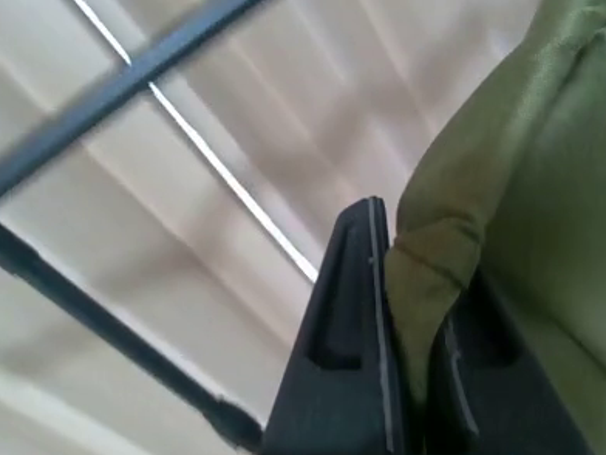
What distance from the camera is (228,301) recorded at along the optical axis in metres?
0.694

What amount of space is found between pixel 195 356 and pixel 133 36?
416 mm

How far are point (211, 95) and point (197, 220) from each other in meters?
0.154

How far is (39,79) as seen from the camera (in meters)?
0.511

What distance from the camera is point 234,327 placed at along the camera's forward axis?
0.716 m

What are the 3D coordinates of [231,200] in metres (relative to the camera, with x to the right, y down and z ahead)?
(-0.085, -0.033, 0.621)

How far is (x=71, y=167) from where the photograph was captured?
0.559 m

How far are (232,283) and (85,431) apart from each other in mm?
293

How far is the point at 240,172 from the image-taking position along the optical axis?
23.93 inches

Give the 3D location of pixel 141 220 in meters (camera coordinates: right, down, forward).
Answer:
(-0.185, -0.008, 0.604)

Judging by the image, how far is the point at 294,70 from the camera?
57.7 cm

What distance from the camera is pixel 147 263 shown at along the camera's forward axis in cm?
63.3

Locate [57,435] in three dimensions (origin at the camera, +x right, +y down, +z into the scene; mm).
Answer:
(-329, 282, 708)

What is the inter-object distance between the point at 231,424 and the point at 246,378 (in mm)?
304

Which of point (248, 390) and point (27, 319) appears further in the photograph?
point (248, 390)

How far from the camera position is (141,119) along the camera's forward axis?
0.545m

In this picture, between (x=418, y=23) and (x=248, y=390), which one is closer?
(x=418, y=23)

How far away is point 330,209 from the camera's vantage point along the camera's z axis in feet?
2.229

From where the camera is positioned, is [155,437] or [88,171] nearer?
[88,171]

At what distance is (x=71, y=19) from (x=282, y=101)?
0.716 ft

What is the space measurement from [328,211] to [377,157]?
0.097 meters
